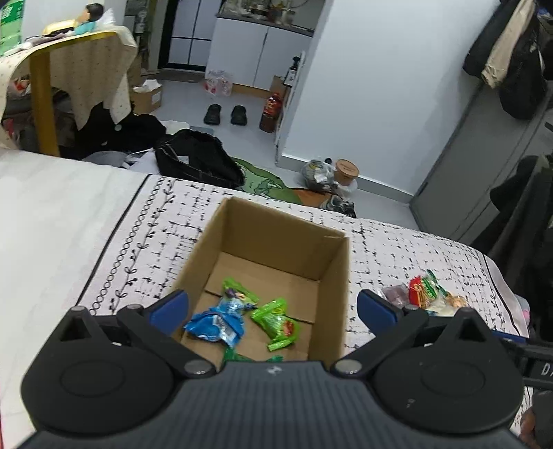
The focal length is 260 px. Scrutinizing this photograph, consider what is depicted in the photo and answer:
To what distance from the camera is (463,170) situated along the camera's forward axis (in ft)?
3.62

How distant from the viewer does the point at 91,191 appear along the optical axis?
36.6 cm

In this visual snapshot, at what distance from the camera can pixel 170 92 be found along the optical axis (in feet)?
6.36

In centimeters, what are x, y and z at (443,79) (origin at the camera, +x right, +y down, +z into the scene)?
(90.4, -79.9, 96.8)

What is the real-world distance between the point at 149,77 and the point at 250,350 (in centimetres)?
288.8

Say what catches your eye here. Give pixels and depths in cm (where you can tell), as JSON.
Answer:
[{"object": "draped table", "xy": [69, 69]}, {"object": "blue snack packet", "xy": [216, 319], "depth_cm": 25.0}, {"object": "patterned bedspread", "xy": [166, 221], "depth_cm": 37.2}, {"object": "open cardboard box", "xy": [331, 272], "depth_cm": 31.0}, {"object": "bottle", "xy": [272, 110], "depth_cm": 158.6}, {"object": "black bag", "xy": [200, 159], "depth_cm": 96.8}]

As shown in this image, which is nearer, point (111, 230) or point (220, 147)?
point (111, 230)

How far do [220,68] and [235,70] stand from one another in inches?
5.89

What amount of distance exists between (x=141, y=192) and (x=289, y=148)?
110.8cm

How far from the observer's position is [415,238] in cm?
48.4

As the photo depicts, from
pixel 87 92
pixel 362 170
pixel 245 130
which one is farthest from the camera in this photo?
pixel 245 130

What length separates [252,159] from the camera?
1.43 m

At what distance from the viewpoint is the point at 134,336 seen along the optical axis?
7.1cm

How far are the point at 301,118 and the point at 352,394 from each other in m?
1.36

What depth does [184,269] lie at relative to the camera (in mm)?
220

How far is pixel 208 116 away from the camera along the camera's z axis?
1.58 m

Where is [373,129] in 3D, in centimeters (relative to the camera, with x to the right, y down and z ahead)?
(54.7, -55.0, 125.0)

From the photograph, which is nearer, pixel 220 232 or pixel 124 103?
pixel 220 232
